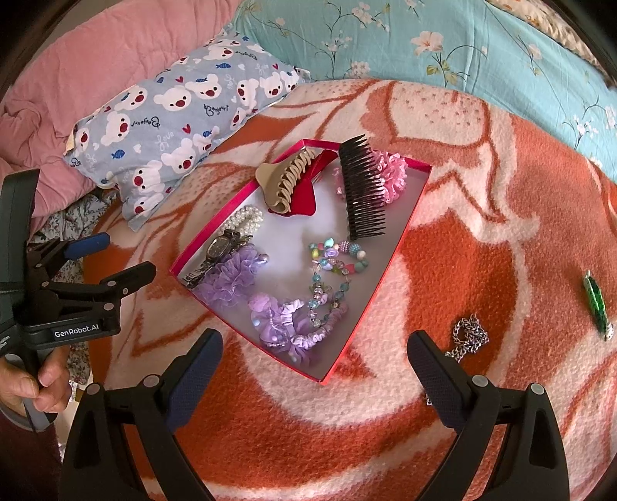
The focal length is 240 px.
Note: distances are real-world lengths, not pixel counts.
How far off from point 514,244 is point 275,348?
30.2 centimetres

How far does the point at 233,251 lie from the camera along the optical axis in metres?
0.25

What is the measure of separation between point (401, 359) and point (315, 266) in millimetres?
121

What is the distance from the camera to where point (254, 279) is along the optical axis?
242mm

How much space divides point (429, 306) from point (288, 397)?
0.15 metres

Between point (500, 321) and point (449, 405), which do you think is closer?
point (449, 405)

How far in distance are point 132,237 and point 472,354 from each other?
526 millimetres

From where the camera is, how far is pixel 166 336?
0.663ft

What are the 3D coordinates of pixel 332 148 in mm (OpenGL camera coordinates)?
(30, 177, -332)

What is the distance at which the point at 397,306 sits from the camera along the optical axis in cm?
20.8

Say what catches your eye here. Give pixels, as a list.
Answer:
- silver chain [467, 335]
- green clip [595, 303]

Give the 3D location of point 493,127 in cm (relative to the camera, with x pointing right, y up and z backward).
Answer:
(32.1, 24.4, -27.8)

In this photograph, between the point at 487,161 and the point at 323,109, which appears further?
the point at 323,109

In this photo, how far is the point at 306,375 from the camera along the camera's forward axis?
6.24 inches

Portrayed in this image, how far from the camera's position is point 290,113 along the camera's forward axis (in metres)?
0.45

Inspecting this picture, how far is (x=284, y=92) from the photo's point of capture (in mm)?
483

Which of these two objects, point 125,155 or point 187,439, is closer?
point 187,439

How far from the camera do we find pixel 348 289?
0.21m
